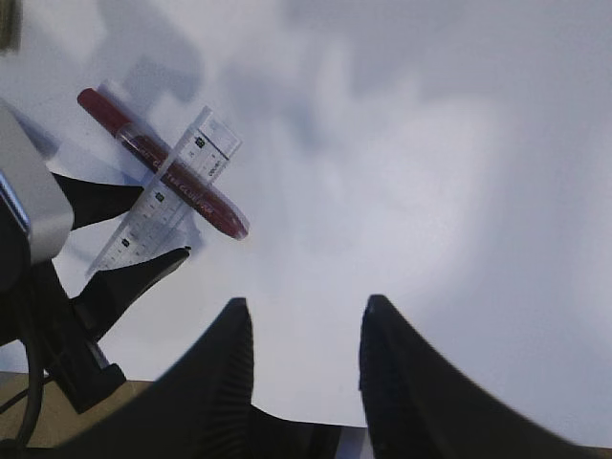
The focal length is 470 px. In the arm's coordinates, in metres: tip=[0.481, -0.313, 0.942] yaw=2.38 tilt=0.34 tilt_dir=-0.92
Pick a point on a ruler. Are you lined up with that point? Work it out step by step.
Ruler: pixel (158, 201)
Where the gripper would land: (389, 164)
Error right in the image ≈ -0.141 m
Error up in the image ≈ -0.033 m
Image right, in the arm's axes = (cos(yaw), sin(yaw)) = (cos(2.38), sin(2.38)) = (-0.724, 0.690)
Image up, in the arm's axes = (-sin(yaw), cos(yaw)) = (-0.690, -0.724)
Move = error right * image right + error up * image up = -0.141 * (-0.724, 0.690) + (-0.033) * (-0.690, -0.724) = (0.125, -0.073) m
New position = tip + move = (0.481, -0.313) + (0.125, -0.073) = (0.606, -0.386) m
Distance to move = sqrt(0.125^2 + (-0.073)^2) = 0.145 m
Lined up (within 0.02 m)? 0.145 >= 0.02, so no
